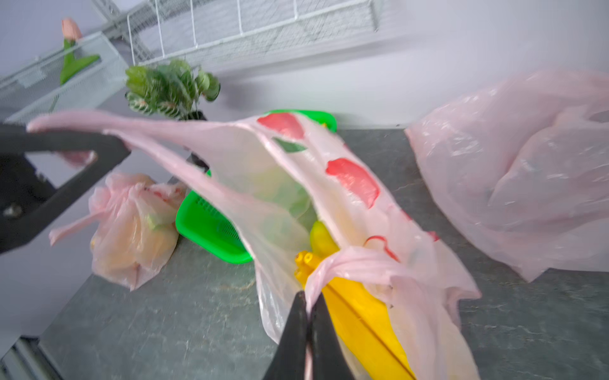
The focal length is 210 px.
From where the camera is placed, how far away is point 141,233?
0.45 metres

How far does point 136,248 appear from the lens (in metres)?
0.46

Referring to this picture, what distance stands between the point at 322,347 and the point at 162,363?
48.4cm

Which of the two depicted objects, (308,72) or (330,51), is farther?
(308,72)

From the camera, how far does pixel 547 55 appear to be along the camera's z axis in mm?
361

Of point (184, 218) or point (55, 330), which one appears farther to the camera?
point (55, 330)

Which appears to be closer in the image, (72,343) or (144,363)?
(144,363)

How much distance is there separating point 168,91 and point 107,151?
44.8cm

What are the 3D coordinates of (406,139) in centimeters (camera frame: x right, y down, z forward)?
(24.1, -10.2, 51.4)

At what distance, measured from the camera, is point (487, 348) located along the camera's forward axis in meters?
0.27

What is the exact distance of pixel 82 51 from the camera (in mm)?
514

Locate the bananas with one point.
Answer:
[359,315]

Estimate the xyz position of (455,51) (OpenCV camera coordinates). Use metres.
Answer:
(0.285, -0.236, 0.405)

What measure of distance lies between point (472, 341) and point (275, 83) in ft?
2.11

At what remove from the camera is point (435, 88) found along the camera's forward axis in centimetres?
46.2

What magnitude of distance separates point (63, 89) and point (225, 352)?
59.5cm

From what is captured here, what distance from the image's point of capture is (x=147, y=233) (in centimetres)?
44.8

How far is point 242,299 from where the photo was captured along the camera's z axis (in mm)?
406
